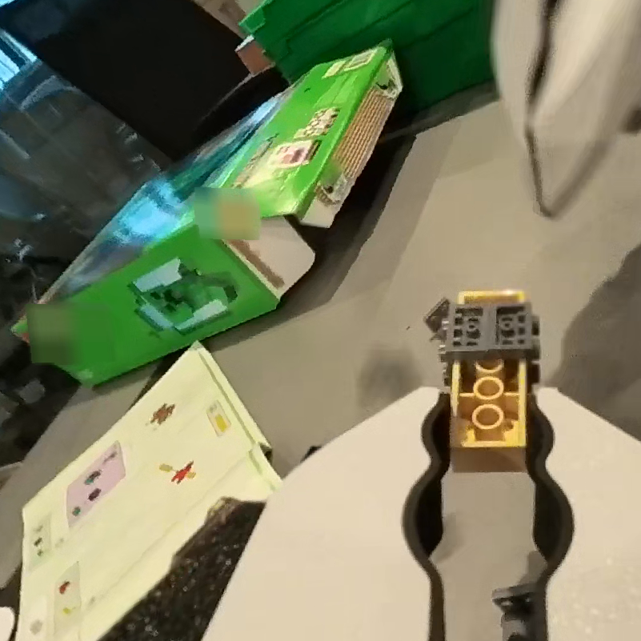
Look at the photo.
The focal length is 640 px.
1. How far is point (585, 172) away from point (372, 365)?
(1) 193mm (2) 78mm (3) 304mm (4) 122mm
1
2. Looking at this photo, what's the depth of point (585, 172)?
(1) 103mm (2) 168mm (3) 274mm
2
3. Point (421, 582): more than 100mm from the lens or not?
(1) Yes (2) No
2
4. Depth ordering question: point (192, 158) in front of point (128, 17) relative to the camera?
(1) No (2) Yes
2
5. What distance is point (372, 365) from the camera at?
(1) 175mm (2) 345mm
2
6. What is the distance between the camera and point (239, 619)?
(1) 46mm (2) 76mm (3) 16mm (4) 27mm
2
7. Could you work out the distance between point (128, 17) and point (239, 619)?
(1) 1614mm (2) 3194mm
1
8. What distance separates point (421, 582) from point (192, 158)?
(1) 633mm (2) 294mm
1
